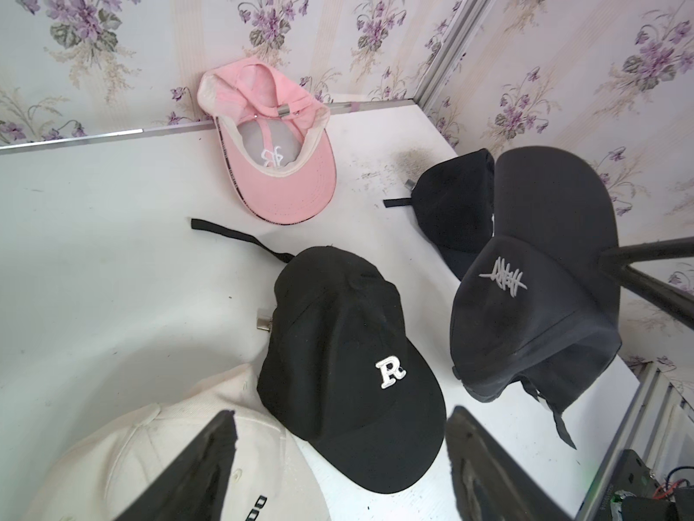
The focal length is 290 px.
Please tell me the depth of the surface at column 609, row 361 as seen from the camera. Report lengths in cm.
About 24.2 cm.
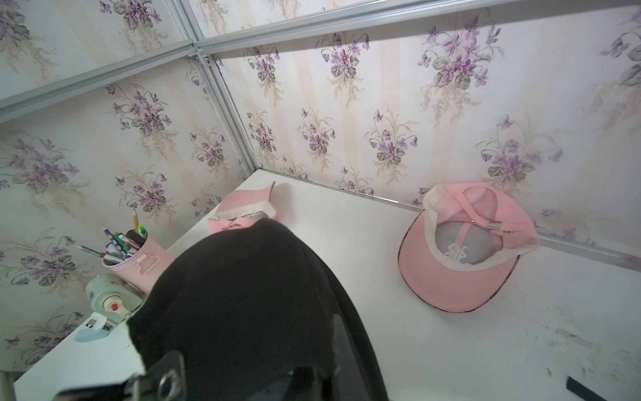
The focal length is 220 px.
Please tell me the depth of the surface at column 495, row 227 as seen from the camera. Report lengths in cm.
About 44.4 cm.
